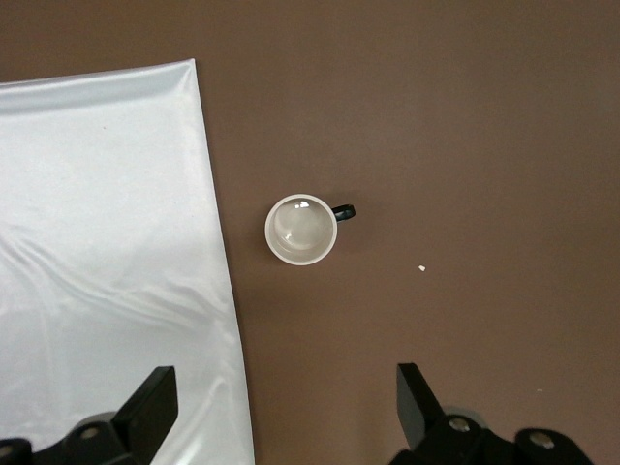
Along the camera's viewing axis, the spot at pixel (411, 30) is 0.540m out.
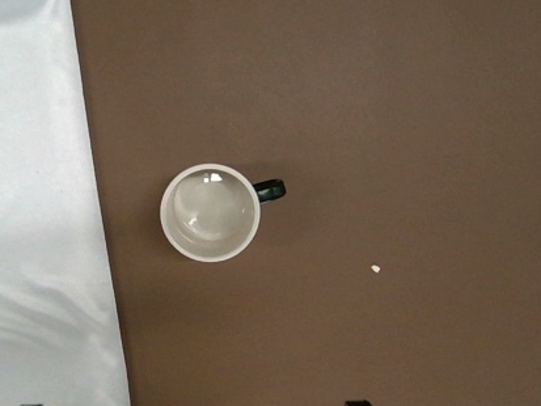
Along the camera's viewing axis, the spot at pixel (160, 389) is 0.578m out.
